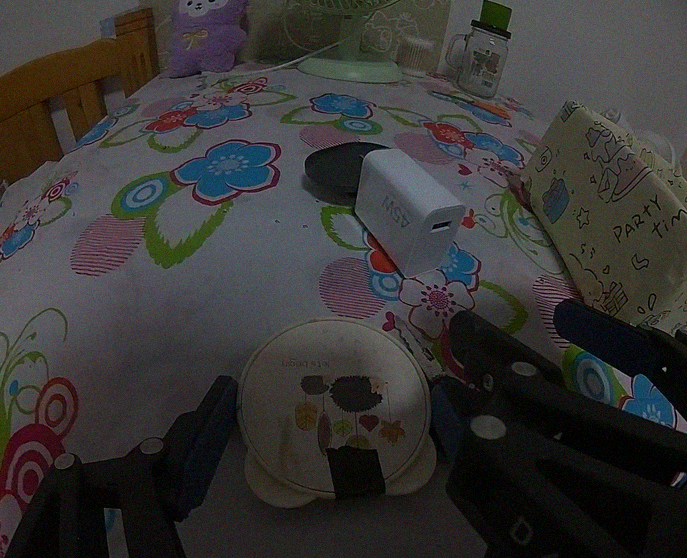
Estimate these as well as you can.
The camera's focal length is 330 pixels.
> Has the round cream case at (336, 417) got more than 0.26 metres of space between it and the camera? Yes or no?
no
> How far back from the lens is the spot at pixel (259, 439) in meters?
The camera is separated from the spot at pixel (259, 439) by 0.101 metres.
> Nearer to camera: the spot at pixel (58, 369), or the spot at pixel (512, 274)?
The spot at pixel (58, 369) and the spot at pixel (512, 274) differ in depth, and the closer of them is the spot at pixel (58, 369).
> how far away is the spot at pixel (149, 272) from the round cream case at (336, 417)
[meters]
The estimated distance from the spot at pixel (149, 272) to the round cream case at (336, 417) is 0.124 metres.
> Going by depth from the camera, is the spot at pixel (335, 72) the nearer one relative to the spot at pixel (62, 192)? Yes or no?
no
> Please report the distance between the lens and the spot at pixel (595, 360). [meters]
From the viewpoint of this photo, the spot at pixel (595, 360) is 0.148 metres away.
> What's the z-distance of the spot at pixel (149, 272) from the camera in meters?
The photo places the spot at pixel (149, 272) at a depth of 0.154 metres.
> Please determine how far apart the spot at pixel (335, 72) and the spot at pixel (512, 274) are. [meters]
A straight line from the spot at pixel (335, 72) to the spot at pixel (512, 274) would be 0.399 metres long.
